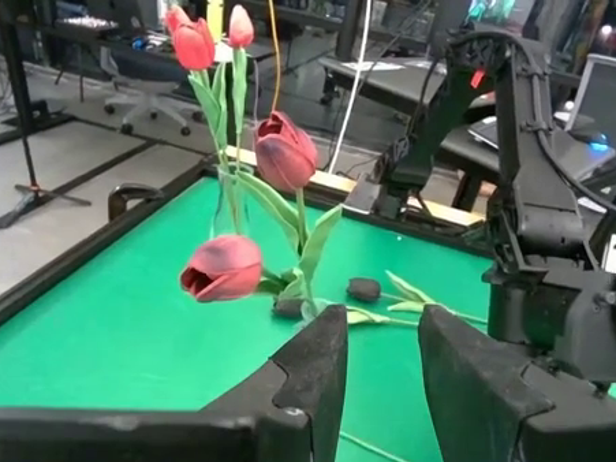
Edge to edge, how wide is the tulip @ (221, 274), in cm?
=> 3.7 cm
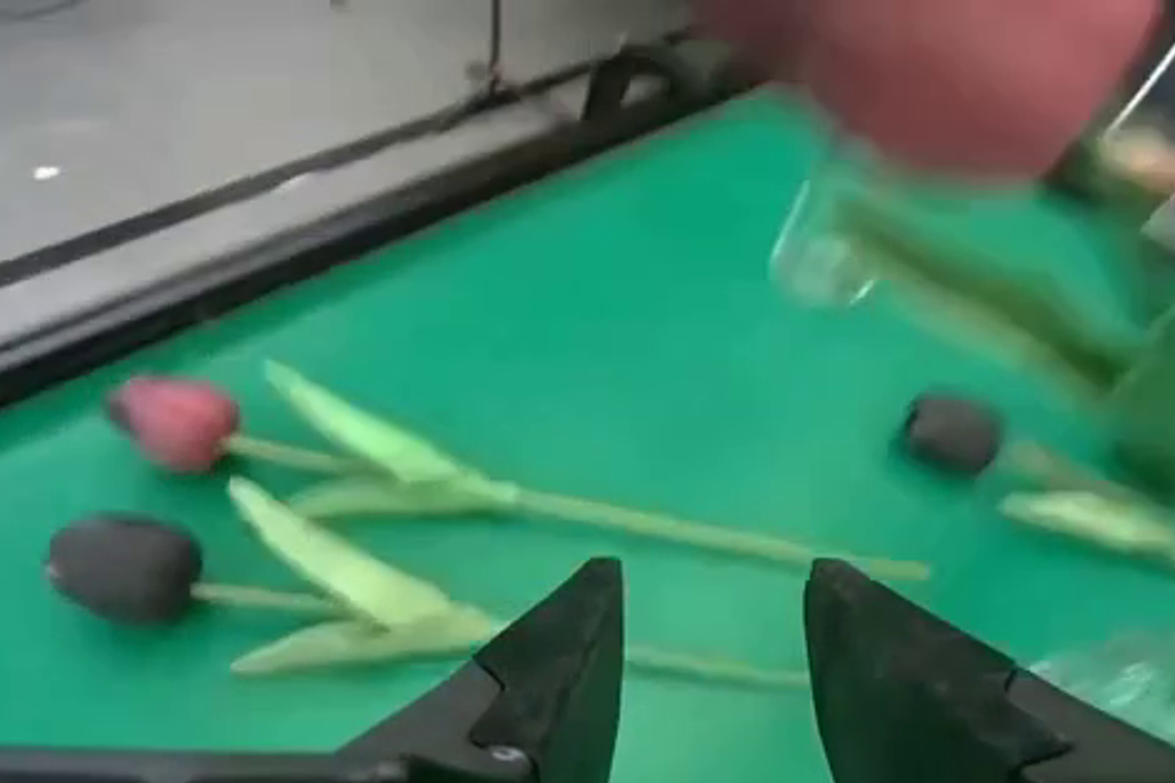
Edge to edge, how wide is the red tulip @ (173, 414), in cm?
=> 4.2 cm
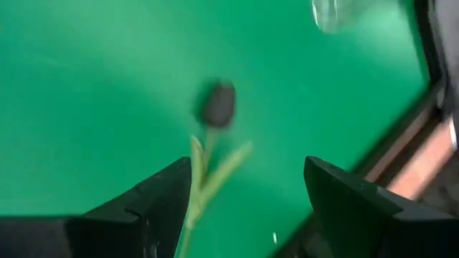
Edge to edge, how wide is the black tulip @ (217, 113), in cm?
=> 3.2 cm
